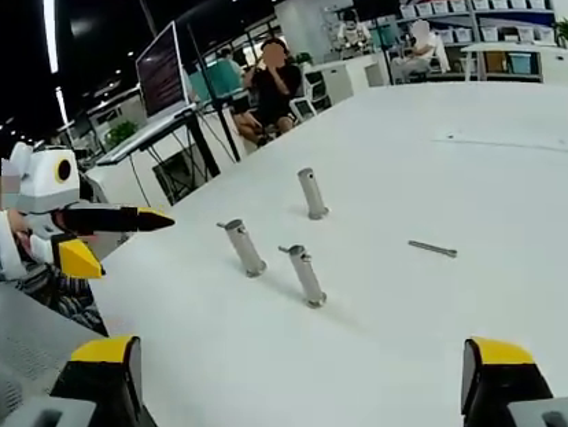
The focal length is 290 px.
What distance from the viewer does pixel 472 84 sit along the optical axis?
2.507 feet

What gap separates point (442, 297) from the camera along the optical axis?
207 millimetres

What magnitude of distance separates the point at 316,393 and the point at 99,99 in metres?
5.863

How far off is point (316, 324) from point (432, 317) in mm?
97

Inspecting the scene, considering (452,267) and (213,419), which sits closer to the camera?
(213,419)

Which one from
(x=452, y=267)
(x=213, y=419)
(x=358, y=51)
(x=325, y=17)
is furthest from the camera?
(x=325, y=17)

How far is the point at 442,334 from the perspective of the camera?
0.590 feet

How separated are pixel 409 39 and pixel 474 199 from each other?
201.79 inches

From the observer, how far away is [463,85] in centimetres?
76.7

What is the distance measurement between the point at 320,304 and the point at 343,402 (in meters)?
0.099

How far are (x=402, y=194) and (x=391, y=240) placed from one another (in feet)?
0.311

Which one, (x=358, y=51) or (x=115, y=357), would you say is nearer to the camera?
(x=115, y=357)

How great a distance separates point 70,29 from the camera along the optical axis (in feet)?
8.070

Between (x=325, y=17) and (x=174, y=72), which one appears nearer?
(x=174, y=72)

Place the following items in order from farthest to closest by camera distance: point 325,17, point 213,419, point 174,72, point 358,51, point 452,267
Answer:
point 325,17
point 358,51
point 174,72
point 452,267
point 213,419

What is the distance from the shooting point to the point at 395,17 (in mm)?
4072

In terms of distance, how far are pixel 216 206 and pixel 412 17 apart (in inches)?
209.30

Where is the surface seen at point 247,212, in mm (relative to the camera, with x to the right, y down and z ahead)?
(-58, -2, 463)

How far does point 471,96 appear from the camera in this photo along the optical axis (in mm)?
638

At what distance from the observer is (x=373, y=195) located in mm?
379

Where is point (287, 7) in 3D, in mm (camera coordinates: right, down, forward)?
(56, -4302, 4978)

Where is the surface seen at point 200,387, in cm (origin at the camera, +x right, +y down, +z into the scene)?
(-7.1, 14.7, 20.7)

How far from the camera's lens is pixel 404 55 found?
143.85 inches
